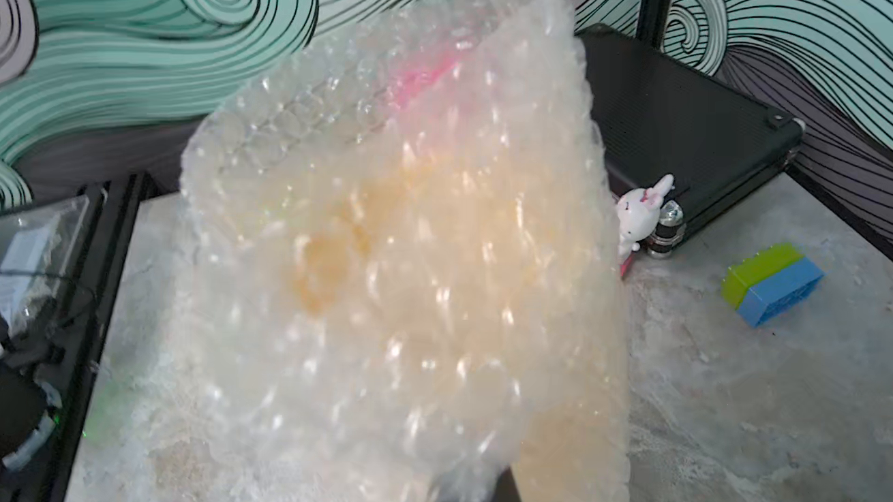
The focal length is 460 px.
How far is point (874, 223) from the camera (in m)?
0.45
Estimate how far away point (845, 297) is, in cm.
41.0
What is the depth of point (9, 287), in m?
0.47
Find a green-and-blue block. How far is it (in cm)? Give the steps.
Position in the image: (788, 285)
Opposite edges: (739, 314), (819, 269)
Span in pixels = sqrt((819 - 739)**2 + (314 - 269)**2) = 92 px
Actual span ~ 7.7 cm
Depth = focal length * actual span / span in pixels = 460 * 7.7 / 92 = 38.5 cm
